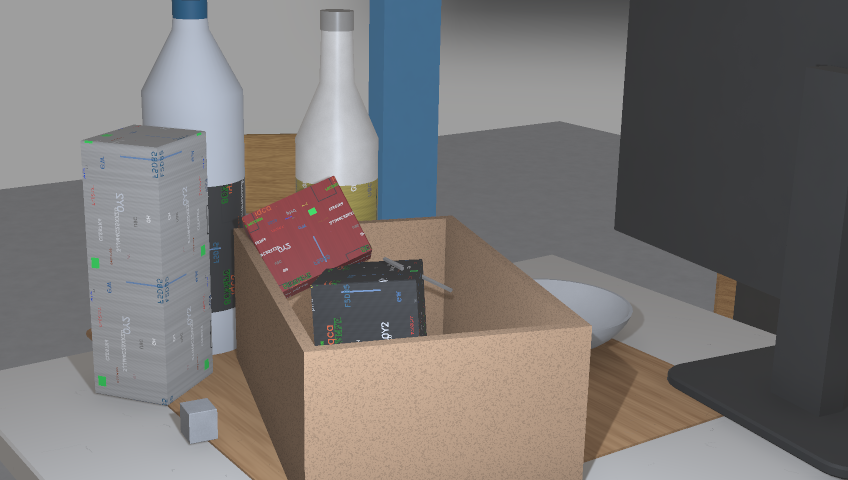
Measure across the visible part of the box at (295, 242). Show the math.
Real size: about 8.4 cm
Edge pixels: (262, 258), (354, 215)
Apparent size = sqrt((354 - 262)^2 + (258 - 215)^2) = 102 px
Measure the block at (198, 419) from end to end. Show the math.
Real size: about 3.1 cm
Edge pixels: (196, 400), (201, 441)
Apparent size = sqrt((201 - 196)^2 + (441 - 400)^2) = 41 px
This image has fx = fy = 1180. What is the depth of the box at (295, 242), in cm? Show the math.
Distance = focal length * real size / apparent size = 1180 * 8.4 / 102 = 97.2 cm
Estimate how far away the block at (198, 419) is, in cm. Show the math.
Distance = focal length * real size / apparent size = 1180 * 3.1 / 41 = 89.2 cm
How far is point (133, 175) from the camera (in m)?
0.905
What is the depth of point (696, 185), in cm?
107.6
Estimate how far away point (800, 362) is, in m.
0.946
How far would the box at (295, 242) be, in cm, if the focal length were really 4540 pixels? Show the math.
Distance = focal length * real size / apparent size = 4540 * 8.4 / 102 = 373.9 cm
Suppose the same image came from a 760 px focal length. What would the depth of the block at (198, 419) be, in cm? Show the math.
Distance = focal length * real size / apparent size = 760 * 3.1 / 41 = 57.5 cm
